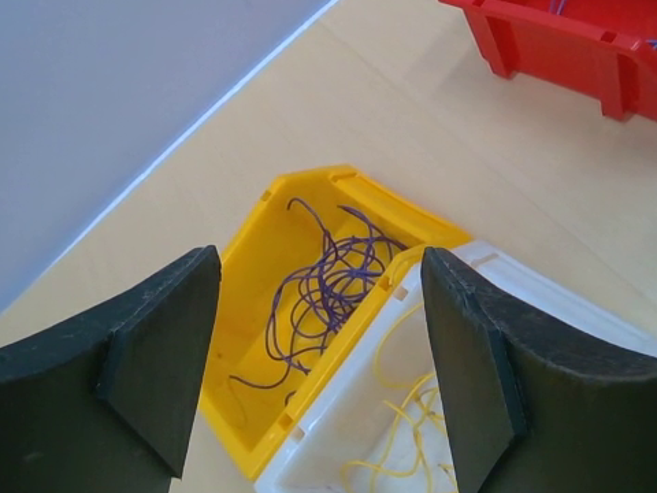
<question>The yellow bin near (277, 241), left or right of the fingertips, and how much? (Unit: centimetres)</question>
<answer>3.7 cm to the left.</answer>
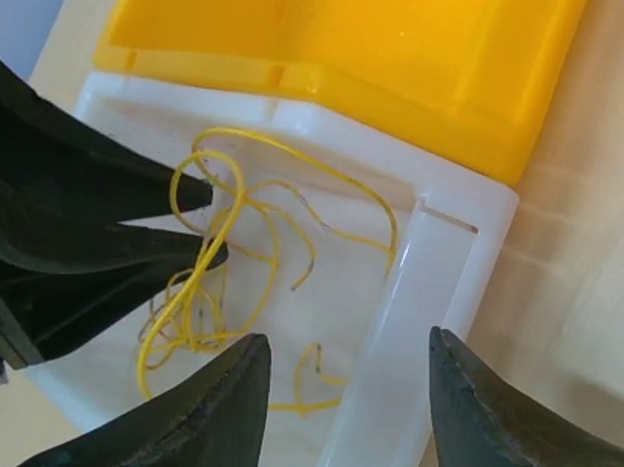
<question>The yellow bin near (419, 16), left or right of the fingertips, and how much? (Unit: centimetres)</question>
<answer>2.7 cm to the right.</answer>
